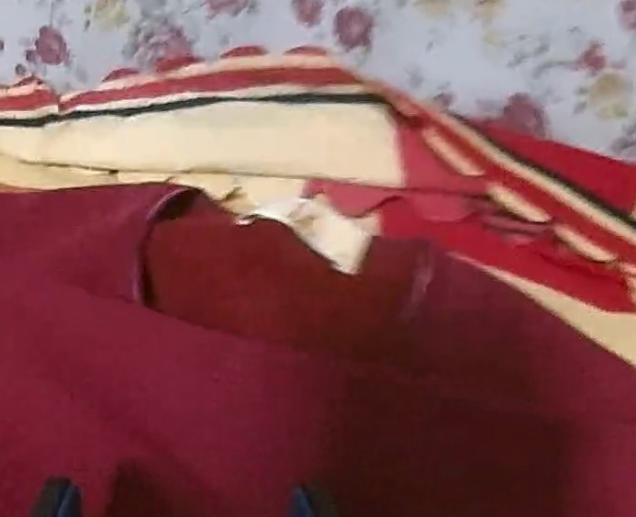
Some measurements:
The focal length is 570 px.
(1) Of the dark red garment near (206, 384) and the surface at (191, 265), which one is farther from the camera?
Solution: the surface at (191, 265)
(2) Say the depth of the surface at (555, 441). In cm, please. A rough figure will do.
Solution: 15 centimeters
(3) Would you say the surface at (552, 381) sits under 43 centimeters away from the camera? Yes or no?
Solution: yes
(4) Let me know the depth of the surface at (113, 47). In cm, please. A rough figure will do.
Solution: 28 centimeters
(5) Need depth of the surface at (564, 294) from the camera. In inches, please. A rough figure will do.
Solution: 9 inches
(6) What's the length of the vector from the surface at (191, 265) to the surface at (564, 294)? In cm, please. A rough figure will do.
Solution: 16 centimeters
